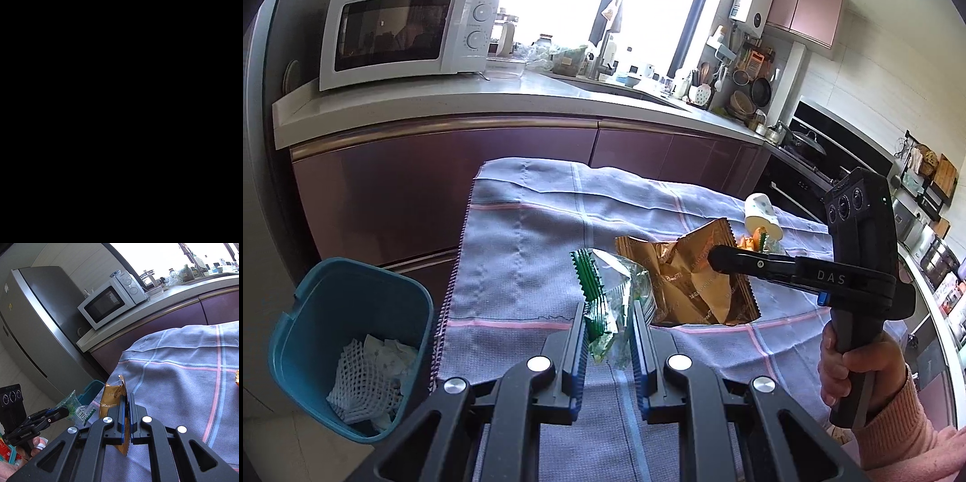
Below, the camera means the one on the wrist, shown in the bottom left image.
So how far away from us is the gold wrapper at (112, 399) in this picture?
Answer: Looks like 135 millimetres.
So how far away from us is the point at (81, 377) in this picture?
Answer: Looks like 767 millimetres.
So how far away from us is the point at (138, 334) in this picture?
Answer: Looks like 571 millimetres.
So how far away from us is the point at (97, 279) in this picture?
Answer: Looks like 884 millimetres.
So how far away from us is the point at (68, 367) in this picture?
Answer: Looks like 728 millimetres.
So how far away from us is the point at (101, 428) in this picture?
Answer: Looks like 66 millimetres.
